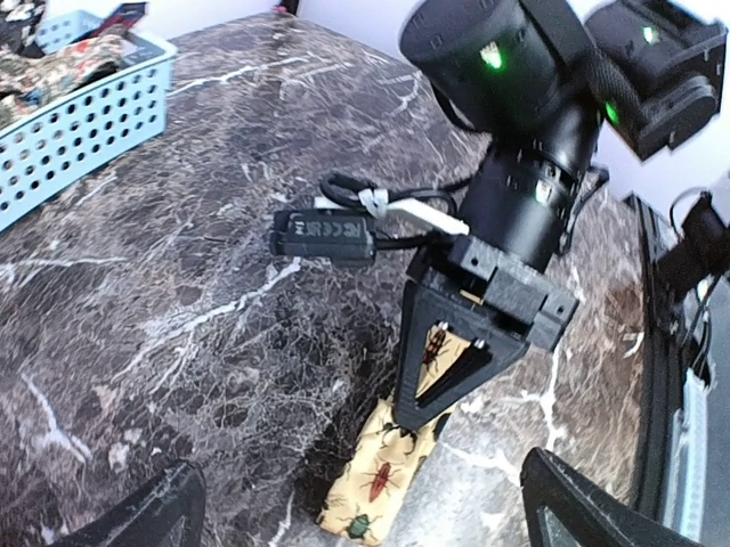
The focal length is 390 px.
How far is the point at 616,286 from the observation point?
1.232 ft

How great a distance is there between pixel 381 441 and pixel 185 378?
0.384 feet

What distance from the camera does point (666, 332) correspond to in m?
0.351

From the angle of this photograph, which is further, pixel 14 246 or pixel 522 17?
pixel 14 246

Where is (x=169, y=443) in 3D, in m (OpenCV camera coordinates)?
(-0.102, 0.092, 0.184)

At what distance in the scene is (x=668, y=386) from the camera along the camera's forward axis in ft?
1.020

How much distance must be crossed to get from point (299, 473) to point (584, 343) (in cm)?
26.9

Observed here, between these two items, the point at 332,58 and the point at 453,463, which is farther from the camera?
the point at 332,58

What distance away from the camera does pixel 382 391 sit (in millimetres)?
239

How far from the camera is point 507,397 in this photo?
25.9 centimetres

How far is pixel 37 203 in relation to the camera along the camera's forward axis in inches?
9.19

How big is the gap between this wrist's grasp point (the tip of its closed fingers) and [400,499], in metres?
0.111

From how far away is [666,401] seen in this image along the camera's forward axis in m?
0.298

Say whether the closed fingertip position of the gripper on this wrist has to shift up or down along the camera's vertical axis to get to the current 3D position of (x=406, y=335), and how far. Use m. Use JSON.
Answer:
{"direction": "up", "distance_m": 0.025}

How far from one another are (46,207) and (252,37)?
39.6cm

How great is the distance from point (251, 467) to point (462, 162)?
0.372 meters

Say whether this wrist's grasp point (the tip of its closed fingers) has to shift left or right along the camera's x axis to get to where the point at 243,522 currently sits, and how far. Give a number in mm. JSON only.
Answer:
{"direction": "left", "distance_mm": 61}

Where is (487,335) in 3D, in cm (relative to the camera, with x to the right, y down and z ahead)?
(6.4, 2.9, 18.0)

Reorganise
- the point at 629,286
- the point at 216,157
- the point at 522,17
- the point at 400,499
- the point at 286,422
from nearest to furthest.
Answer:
the point at 522,17
the point at 400,499
the point at 286,422
the point at 216,157
the point at 629,286

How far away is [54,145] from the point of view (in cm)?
21.7

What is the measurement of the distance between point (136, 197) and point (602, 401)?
16.58 inches

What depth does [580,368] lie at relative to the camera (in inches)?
11.53

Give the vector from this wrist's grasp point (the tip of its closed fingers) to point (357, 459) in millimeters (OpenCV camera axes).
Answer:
(-1, 43, 97)

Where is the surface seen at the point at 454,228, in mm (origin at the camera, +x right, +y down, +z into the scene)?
(46, -21, 176)

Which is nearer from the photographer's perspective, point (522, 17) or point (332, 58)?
point (522, 17)

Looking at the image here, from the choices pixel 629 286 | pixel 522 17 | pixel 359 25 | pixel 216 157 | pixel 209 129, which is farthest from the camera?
pixel 359 25

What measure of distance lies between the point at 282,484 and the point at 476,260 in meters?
0.153
